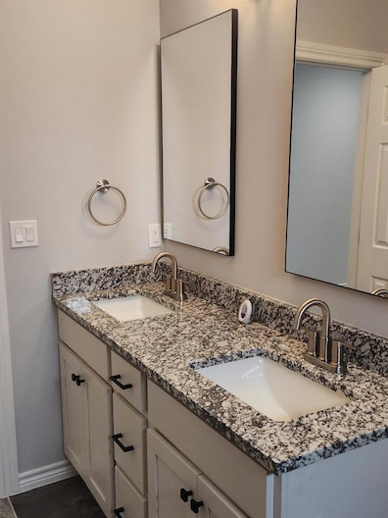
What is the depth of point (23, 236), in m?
2.31
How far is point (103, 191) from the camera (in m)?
2.46
